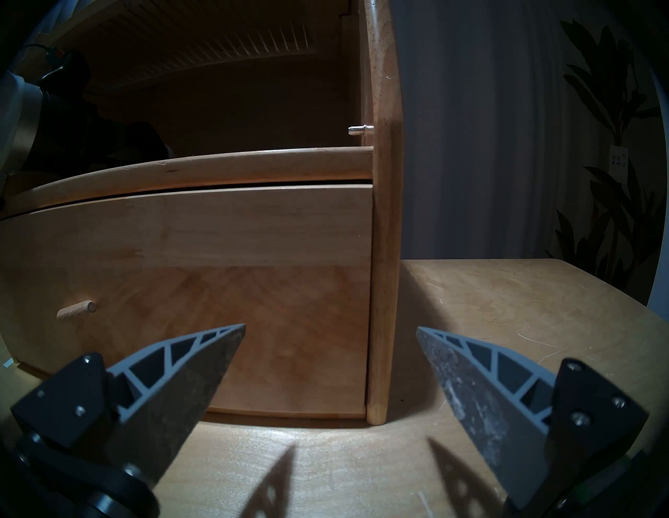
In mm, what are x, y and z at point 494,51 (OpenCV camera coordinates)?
(636, -798, 801)

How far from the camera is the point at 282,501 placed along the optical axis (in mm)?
115

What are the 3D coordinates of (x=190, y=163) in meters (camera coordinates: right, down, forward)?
(-0.068, -0.045, 0.116)

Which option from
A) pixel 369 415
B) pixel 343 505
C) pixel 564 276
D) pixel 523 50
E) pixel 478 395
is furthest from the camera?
pixel 523 50

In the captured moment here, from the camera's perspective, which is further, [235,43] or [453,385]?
[235,43]

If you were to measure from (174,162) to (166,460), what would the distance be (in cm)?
12.3

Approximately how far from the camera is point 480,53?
808 mm

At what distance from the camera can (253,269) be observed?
12.7cm

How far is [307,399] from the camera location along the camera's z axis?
0.155 metres

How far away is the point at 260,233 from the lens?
121 mm

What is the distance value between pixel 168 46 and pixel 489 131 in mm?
1052

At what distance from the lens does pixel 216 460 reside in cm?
13.6

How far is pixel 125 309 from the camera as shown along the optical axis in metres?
0.137

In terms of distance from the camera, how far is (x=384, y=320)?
0.133 metres

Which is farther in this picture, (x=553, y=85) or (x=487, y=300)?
(x=553, y=85)

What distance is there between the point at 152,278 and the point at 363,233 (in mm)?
116

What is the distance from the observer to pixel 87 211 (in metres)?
0.120

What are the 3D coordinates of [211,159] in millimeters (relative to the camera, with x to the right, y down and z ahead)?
(-57, -47, 116)

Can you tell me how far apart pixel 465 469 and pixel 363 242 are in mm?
148

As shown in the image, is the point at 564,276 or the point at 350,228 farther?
the point at 564,276

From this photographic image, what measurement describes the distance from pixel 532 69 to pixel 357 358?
4.315 feet

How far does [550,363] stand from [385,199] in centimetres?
23.3

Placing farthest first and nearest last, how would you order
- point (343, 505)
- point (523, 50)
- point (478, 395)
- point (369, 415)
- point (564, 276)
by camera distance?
point (523, 50) > point (564, 276) > point (369, 415) > point (343, 505) > point (478, 395)
